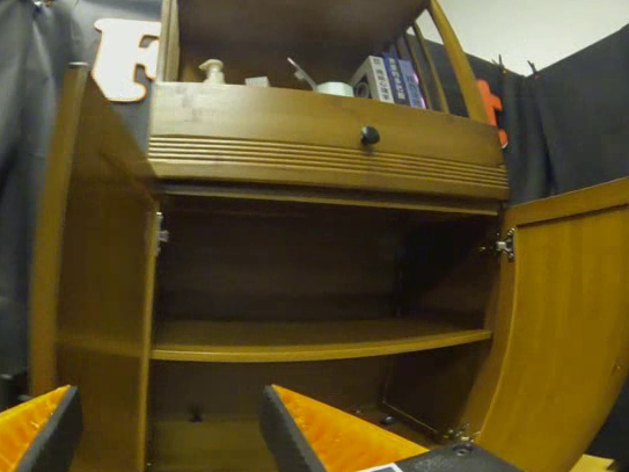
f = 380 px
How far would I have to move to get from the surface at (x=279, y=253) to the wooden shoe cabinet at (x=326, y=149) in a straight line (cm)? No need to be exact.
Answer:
approx. 36 cm
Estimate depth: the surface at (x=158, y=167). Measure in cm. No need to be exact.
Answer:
approx. 31 cm
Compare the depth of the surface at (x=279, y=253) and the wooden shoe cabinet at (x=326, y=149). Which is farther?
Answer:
the surface at (x=279, y=253)
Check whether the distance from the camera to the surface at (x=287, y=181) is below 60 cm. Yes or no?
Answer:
yes
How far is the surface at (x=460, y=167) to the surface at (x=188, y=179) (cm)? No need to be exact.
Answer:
approx. 32 cm
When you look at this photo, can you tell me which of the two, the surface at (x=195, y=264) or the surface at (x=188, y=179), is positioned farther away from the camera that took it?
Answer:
the surface at (x=195, y=264)
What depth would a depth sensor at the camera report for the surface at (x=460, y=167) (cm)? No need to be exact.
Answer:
approx. 43 cm
